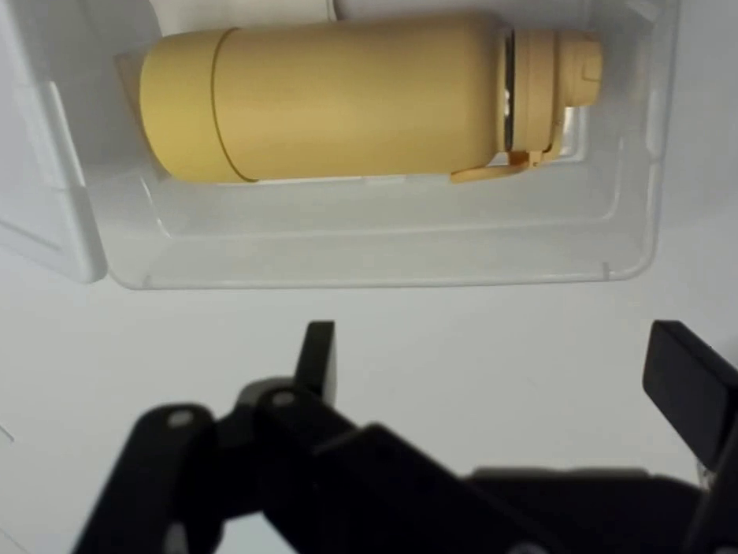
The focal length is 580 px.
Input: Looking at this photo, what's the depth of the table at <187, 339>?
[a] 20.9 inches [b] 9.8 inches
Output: a
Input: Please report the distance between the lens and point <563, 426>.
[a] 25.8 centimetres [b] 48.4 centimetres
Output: b
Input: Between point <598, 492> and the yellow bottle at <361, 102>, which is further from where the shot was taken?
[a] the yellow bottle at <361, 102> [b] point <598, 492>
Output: a
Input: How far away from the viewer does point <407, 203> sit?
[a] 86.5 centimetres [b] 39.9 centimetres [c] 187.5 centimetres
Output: b
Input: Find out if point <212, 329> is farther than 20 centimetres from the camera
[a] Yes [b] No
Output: a
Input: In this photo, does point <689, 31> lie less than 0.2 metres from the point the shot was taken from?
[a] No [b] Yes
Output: a
